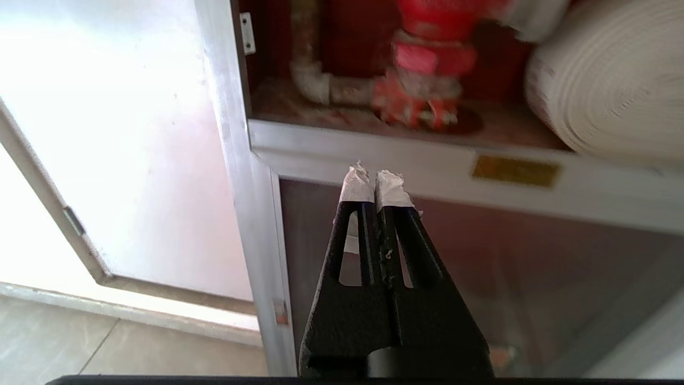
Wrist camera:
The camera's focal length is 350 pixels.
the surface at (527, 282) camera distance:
48.5 cm
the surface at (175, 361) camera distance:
112.1 cm
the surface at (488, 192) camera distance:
40.2 cm
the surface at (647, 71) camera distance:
32.8 cm
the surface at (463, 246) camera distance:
46.5 cm
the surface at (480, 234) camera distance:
44.6 cm
